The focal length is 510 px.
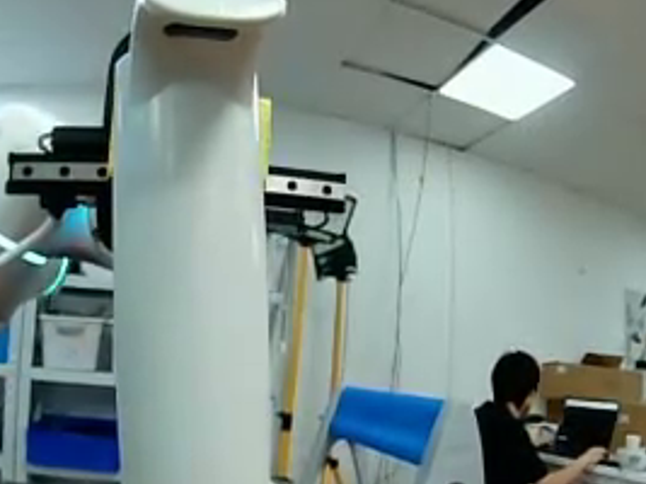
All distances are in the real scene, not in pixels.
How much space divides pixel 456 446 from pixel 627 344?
14.459 ft

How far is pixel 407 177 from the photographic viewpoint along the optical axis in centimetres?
334.9

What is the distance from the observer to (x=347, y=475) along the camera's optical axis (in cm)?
275.8

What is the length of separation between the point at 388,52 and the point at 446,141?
114.3cm

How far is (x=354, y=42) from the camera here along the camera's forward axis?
247.2 centimetres

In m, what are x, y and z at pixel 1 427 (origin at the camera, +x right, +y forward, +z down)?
(-1.463, 1.890, 0.816)

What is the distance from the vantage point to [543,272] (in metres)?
3.651

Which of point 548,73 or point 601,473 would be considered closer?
point 601,473

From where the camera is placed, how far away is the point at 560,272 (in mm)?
3727

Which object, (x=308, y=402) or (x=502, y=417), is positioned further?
(x=308, y=402)

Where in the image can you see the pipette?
(192, 318)

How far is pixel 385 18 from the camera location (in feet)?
7.416

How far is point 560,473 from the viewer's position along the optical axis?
166.7 centimetres

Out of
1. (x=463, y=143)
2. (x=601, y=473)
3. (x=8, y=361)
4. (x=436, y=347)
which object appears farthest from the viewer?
(x=463, y=143)

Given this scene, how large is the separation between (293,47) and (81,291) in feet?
5.489

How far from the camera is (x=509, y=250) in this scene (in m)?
3.561

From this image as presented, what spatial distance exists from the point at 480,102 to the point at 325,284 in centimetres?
145.4

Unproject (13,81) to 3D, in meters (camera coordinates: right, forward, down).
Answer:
(-1.764, 2.579, -1.071)
